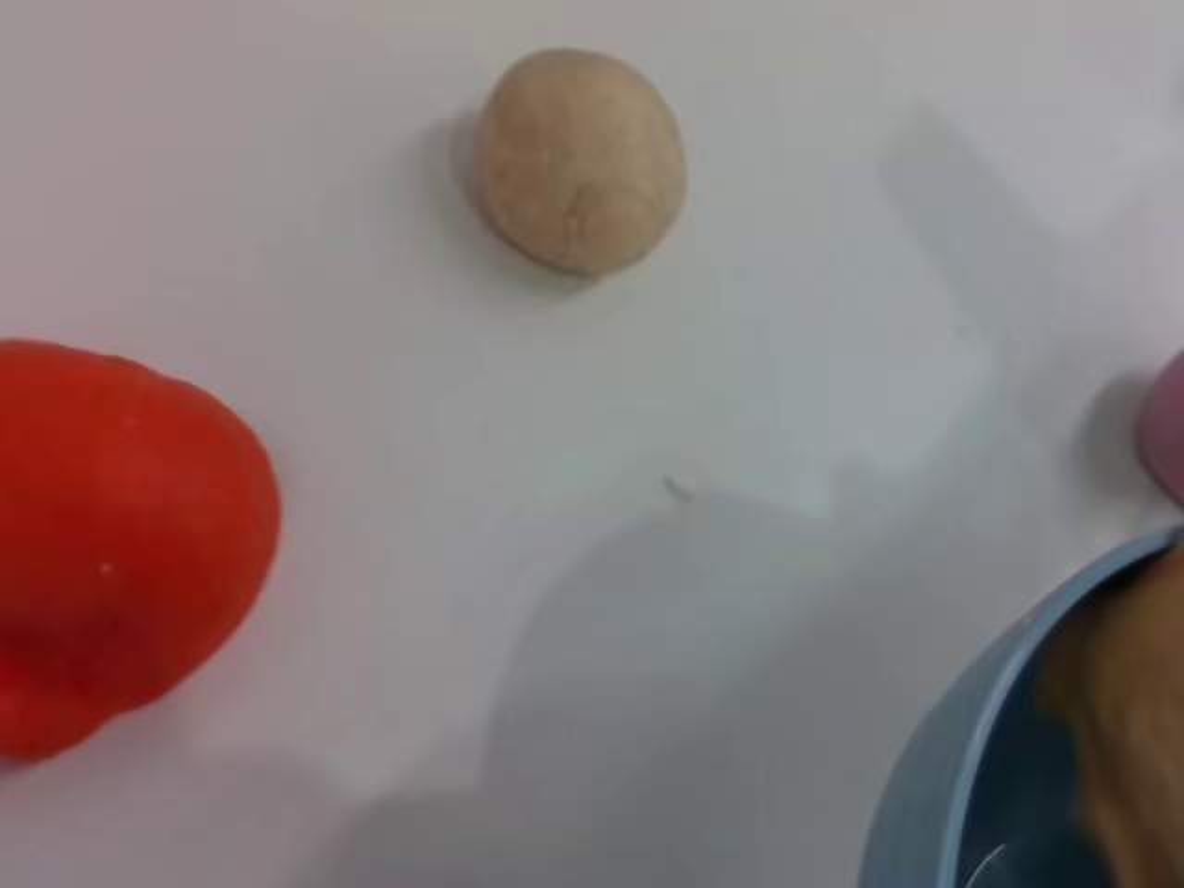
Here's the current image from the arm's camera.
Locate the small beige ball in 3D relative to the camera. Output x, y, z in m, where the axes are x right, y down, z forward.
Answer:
0.001, -0.074, 0.296
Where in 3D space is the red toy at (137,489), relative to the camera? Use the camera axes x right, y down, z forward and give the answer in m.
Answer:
-0.082, 0.007, 0.211
